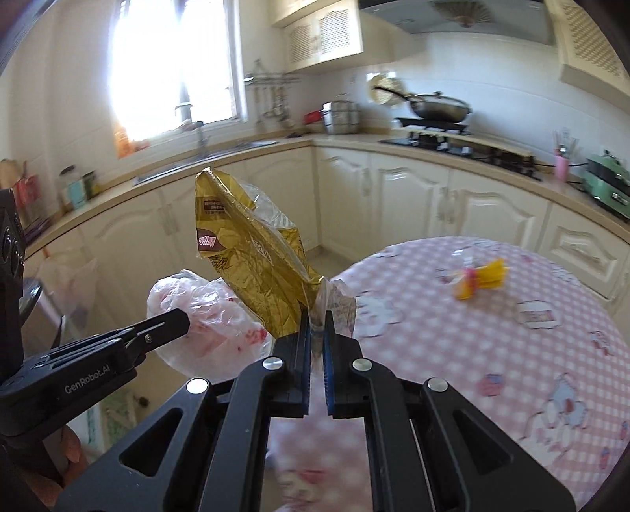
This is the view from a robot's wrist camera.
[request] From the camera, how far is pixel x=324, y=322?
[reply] 11.2 centimetres
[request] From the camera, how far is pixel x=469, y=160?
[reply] 70.4 centimetres
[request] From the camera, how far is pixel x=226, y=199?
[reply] 12.3 centimetres
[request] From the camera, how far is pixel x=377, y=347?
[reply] 24.0 centimetres
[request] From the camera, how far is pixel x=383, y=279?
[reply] 33.4 centimetres
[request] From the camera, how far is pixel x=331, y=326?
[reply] 10.3 centimetres
